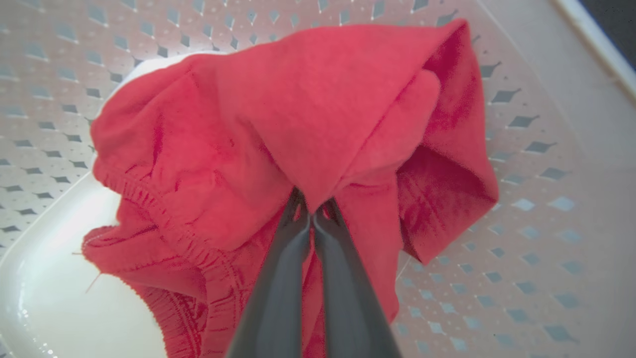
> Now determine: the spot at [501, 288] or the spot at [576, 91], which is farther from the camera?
spot at [501, 288]
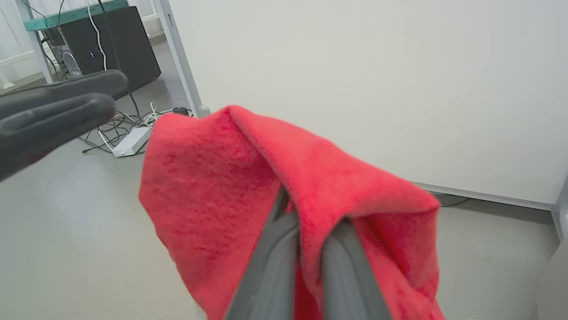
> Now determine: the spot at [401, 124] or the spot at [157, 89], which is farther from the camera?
spot at [157, 89]
